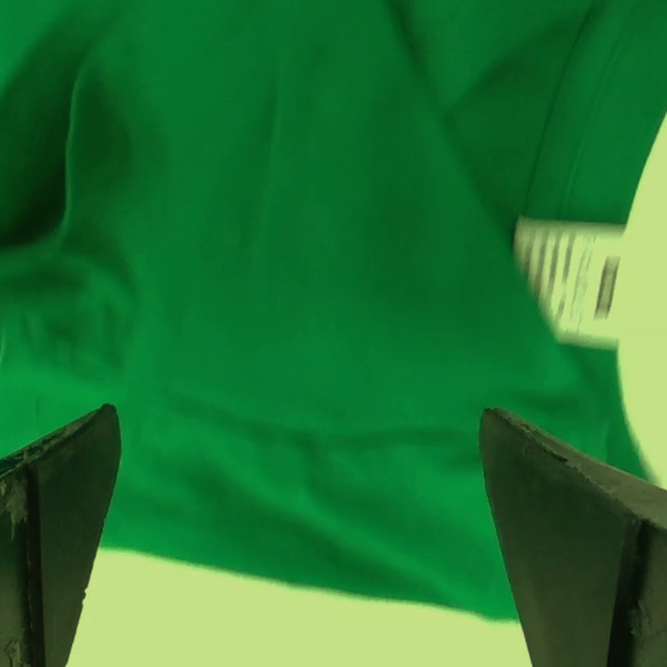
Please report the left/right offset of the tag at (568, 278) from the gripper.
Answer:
right 0.076 m
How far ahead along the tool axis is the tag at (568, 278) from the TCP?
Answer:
about 0.041 m
